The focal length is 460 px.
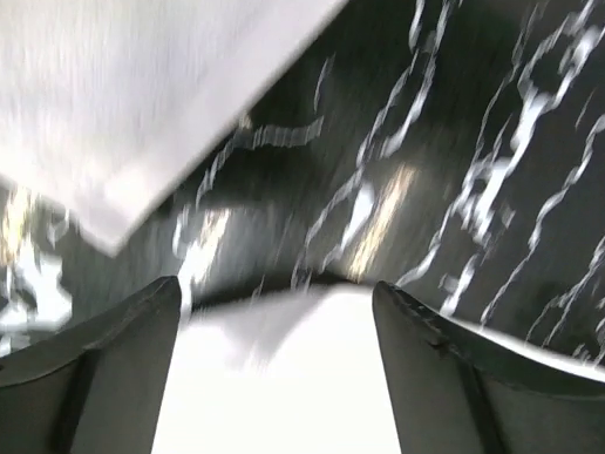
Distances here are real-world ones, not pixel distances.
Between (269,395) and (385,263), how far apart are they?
0.087m

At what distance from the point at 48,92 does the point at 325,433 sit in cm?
20.8

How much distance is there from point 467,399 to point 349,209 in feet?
0.394

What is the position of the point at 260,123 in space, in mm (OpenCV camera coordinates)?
(-15, -37, 164)

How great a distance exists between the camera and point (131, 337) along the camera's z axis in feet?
0.324

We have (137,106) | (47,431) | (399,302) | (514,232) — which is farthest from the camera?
(514,232)

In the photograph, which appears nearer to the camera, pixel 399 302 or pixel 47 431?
pixel 47 431

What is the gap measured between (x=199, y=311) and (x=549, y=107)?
6.62 inches

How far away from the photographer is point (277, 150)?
0.170 meters

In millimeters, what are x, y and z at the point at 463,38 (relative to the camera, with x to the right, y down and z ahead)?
(59, -69, 170)

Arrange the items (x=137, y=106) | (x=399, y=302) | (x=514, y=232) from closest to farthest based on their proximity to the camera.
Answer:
(x=399, y=302) < (x=137, y=106) < (x=514, y=232)

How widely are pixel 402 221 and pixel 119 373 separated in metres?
0.137

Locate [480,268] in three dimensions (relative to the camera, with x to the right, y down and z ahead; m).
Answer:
(0.084, 0.020, 0.221)

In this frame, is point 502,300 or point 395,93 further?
point 502,300

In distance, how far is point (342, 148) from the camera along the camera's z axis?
176 mm

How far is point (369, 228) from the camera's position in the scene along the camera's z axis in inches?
7.69

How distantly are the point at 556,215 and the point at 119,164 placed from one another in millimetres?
193

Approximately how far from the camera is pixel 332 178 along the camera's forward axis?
0.181 meters

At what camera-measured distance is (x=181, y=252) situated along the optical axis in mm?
178

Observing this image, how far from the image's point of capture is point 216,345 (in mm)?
202

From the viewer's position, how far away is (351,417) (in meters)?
0.244

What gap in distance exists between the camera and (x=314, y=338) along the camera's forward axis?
0.702ft

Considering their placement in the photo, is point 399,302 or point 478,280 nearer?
point 399,302
